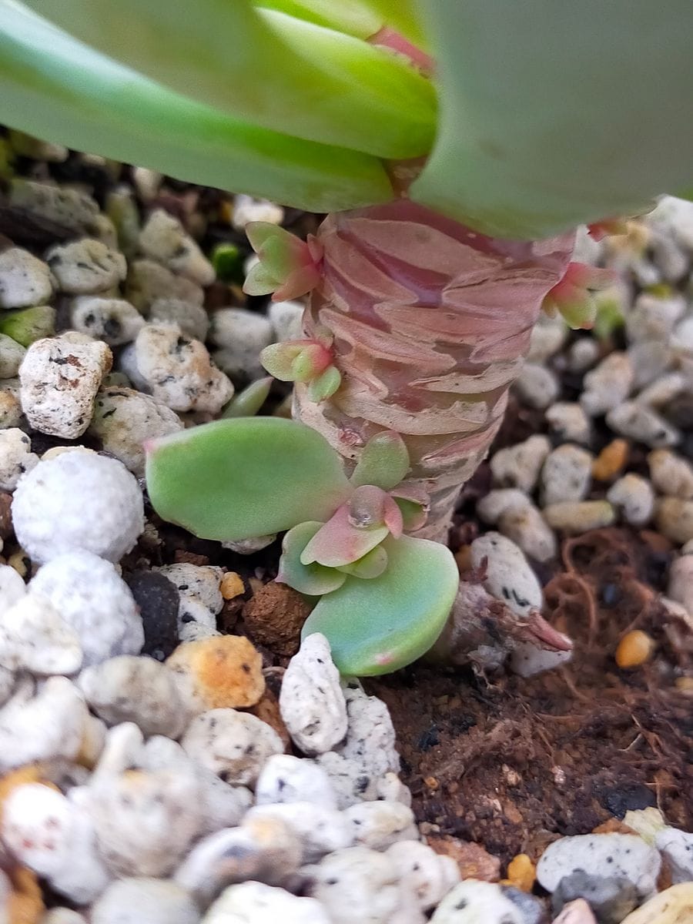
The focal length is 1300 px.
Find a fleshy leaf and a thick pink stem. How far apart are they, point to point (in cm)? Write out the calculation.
Fleshy leaf: pixel (245, 477), depth ≈ 9.7 cm
Thick pink stem: pixel (424, 338), depth ≈ 9.6 cm
Offset in the image plane ≈ 1.7 cm
Depth offset = 9.7 − 9.6 = 0.1 cm
Total distance = √(offset in the image plane² + depth offset²) = √(1.7² + 0.1²) = 1.7 cm
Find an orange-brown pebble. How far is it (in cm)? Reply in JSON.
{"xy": [220, 671], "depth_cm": 9.5}
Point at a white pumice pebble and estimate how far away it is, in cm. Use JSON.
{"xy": [78, 507], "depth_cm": 9.6}
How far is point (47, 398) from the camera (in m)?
0.10
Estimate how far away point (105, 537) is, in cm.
9.6
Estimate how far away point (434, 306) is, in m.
0.10
